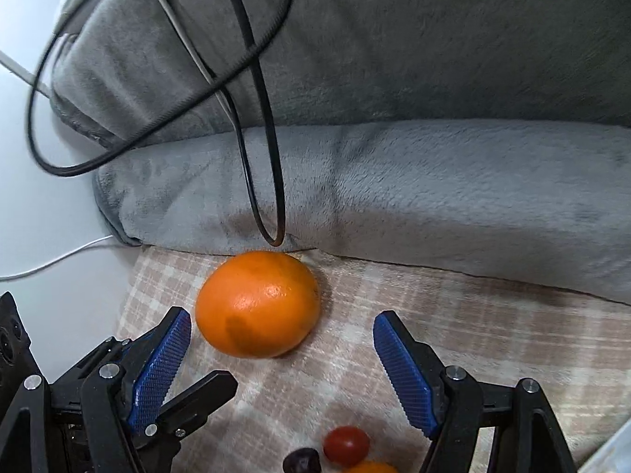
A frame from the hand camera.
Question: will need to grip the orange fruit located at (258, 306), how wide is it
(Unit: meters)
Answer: Something like 0.073m.

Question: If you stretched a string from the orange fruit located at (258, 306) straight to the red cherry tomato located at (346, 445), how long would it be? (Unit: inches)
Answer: I get 3.6in.

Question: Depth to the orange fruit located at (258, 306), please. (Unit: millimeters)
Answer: 145mm.

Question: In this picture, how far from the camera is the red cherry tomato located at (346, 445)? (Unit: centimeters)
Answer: I'd say 11.8cm.

